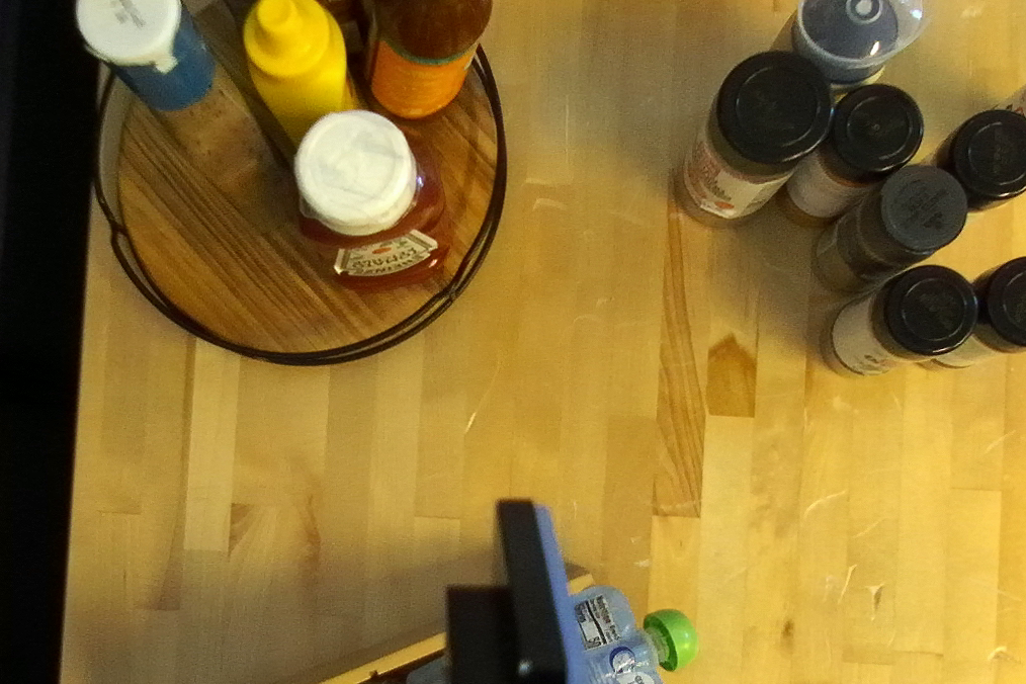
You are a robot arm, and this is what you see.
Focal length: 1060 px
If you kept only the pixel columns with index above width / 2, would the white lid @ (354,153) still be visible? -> no
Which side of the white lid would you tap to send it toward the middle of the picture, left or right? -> left
